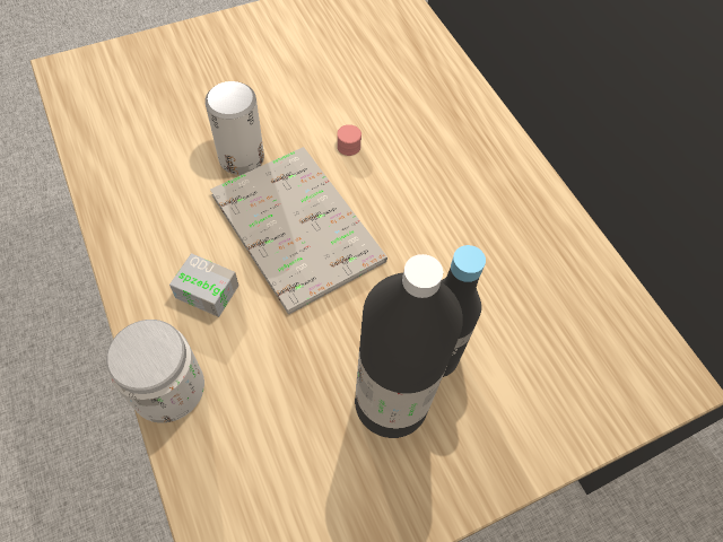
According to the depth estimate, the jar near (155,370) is 0.655 m from the camera.
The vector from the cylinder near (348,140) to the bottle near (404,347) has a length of 0.469 m.
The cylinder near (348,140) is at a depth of 0.922 m.
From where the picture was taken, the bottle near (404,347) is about 0.530 m away.
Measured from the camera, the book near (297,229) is 0.861 m away.
